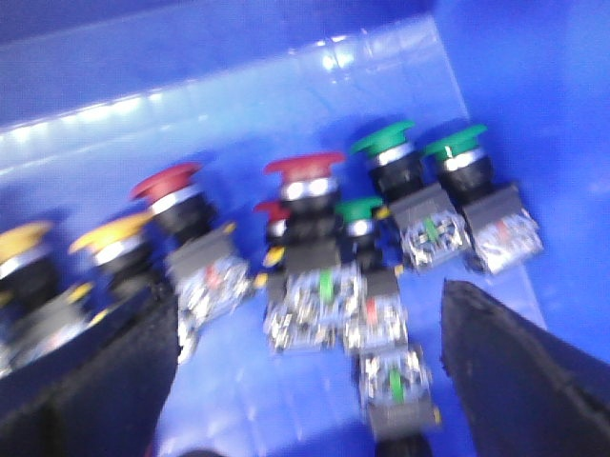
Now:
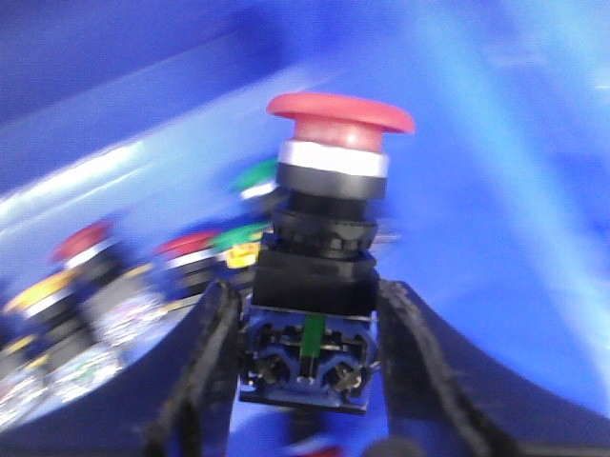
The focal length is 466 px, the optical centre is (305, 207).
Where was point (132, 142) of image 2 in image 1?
[239, 69]
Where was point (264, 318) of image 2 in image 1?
moved
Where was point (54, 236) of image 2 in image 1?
[130, 166]
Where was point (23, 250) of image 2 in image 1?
[90, 176]
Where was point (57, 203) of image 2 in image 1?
[139, 126]
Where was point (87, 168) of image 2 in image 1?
[180, 90]
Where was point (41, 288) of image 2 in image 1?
[112, 229]
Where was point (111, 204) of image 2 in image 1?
[202, 140]
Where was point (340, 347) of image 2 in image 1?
moved
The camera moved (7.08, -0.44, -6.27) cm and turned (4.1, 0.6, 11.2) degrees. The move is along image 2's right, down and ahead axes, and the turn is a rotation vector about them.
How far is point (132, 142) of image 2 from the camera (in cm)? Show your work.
Same point in image 1: (239, 69)
Lens distortion: small
Corrected for the turn = (239, 69) rotated by (-4.1, -0.6, -11.2) degrees = (213, 120)
Disparity in x = 213 - 132 = 81 px
Pixels from centre = 213 - 305 = -92 px
Depth = (focal length × move right - pixels from centre × move ahead) / disparity = (466 × 7.08 - (-92) × (-6.27)) / 81 = (3299.28 - 576.84) / 81 = 2722.44 / 81 = 33.6 cm
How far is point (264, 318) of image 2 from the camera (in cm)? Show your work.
Same point in image 1: it moved, so can't triangulate
Depth ≈ 11.3 cm
